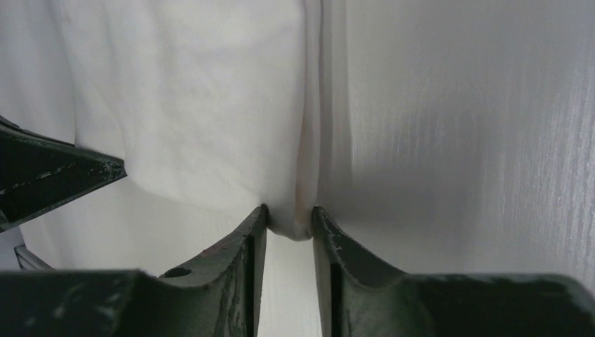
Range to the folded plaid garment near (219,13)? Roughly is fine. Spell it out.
Not visible.
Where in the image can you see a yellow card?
No yellow card visible.
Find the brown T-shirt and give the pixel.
No brown T-shirt in this image.
Where in the image can you see the white t-shirt?
(196,105)
